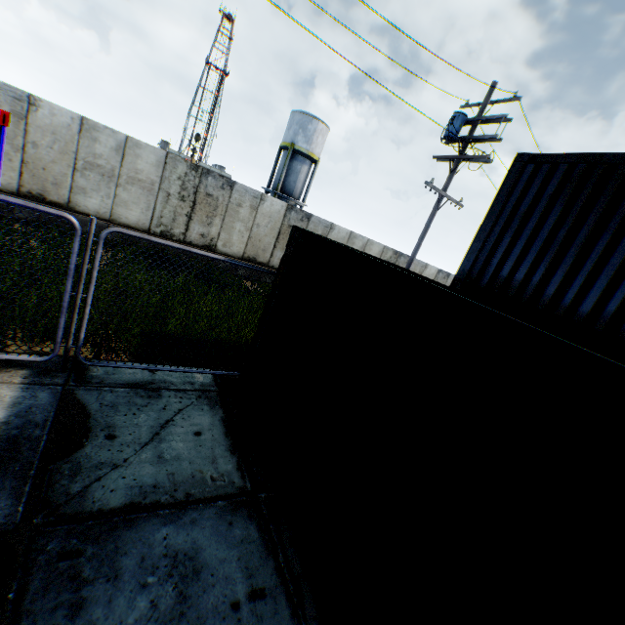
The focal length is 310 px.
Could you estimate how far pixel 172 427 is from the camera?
4.18 m

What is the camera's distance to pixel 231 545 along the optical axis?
3053mm

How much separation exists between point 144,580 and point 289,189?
32381 mm

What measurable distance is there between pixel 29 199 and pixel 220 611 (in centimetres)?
1245

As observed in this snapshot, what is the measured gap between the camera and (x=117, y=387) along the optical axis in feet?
14.8

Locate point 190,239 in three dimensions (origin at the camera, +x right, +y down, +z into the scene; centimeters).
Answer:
(-483, -289, 1241)

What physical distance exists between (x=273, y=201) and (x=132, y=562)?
12667mm

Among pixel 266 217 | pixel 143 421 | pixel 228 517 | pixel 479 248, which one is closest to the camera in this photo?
pixel 228 517

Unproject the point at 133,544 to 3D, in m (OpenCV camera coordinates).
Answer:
(-1.58, 2.04, 2.75)

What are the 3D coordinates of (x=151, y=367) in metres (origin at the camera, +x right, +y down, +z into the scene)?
(-2.53, 0.87, 4.92)

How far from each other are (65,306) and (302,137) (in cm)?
3067

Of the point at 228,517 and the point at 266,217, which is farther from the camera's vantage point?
the point at 266,217

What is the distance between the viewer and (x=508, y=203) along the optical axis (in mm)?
6480

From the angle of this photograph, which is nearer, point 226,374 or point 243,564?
point 243,564

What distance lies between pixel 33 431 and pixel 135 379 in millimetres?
1462

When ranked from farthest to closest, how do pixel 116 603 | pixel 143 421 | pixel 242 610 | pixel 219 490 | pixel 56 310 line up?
1. pixel 56 310
2. pixel 143 421
3. pixel 219 490
4. pixel 242 610
5. pixel 116 603

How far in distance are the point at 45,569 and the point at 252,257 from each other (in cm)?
1230

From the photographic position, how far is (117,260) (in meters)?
9.59

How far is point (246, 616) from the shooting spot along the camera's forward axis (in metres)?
2.57

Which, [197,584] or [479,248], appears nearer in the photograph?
[197,584]

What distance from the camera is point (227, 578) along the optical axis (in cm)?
278

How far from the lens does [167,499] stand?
3.24 m

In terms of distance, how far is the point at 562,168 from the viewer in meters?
5.77
